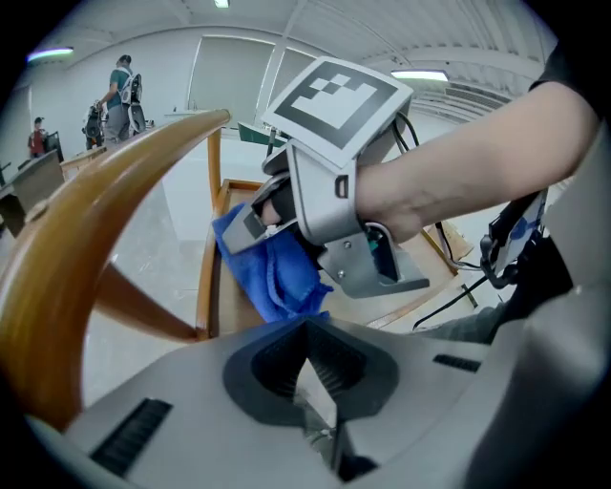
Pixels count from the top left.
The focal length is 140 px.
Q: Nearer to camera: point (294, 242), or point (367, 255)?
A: Point (367, 255)
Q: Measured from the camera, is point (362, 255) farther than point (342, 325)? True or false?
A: True
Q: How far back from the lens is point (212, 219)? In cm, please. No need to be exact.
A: 18cm
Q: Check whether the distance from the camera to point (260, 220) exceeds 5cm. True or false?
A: True
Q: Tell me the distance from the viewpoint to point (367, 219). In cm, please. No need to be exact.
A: 9cm
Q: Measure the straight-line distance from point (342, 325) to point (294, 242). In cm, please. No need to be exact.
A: 8cm
